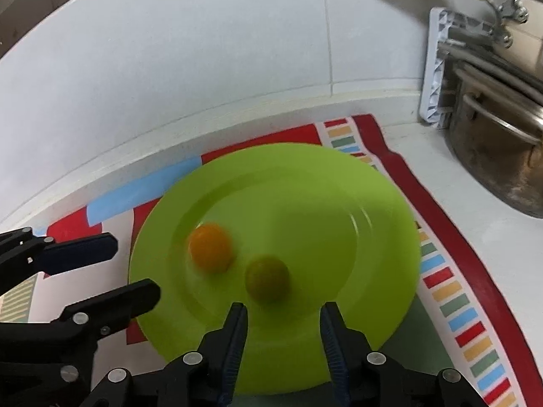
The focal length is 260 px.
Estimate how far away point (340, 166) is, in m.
0.22
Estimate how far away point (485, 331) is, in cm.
13.2
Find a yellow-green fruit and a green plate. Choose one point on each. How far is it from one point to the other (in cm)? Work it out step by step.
Yellow-green fruit: pixel (266, 276), depth ≈ 16.2 cm
Green plate: pixel (308, 206), depth ≈ 21.2 cm
Offset in the image plane ≈ 6.0 cm
Depth offset = 21.2 - 16.2 = 5.0 cm
Straight-line distance = sqrt(offset in the image plane^2 + depth offset^2) = sqrt(6.0^2 + 5.0^2) = 7.8 cm
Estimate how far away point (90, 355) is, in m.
0.07
